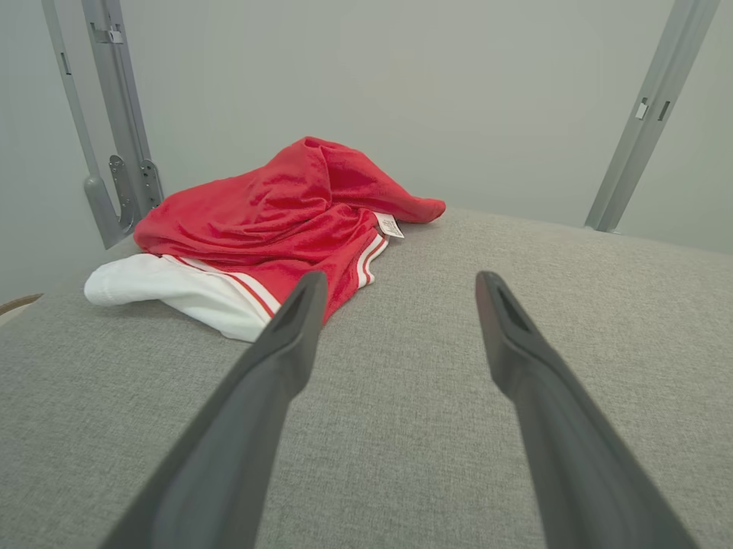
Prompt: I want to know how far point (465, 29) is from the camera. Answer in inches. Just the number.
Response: 24.1

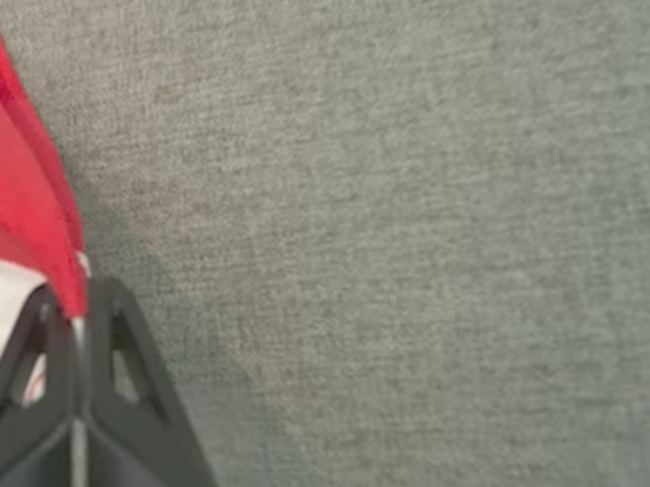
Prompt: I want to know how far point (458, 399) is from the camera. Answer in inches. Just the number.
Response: 5.1

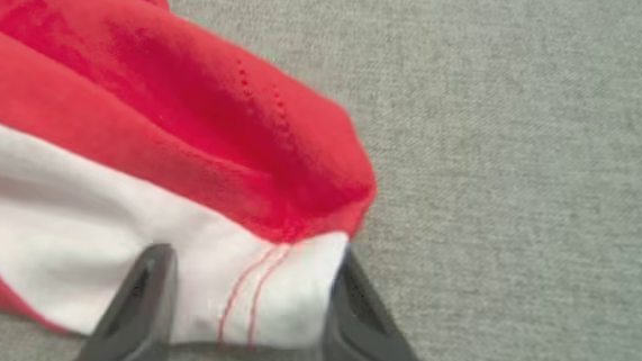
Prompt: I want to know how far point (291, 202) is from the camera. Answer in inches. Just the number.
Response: 4.6

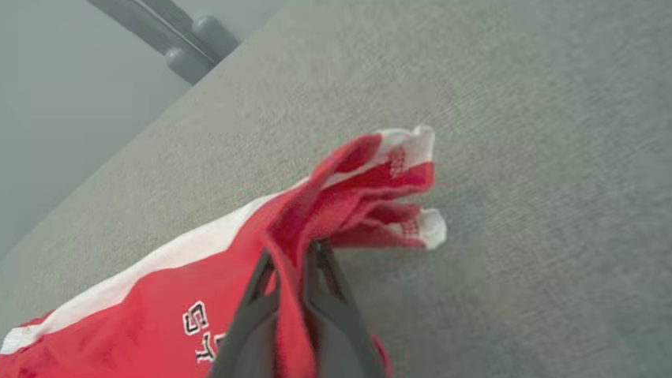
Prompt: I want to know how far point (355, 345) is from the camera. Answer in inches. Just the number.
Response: 2.7

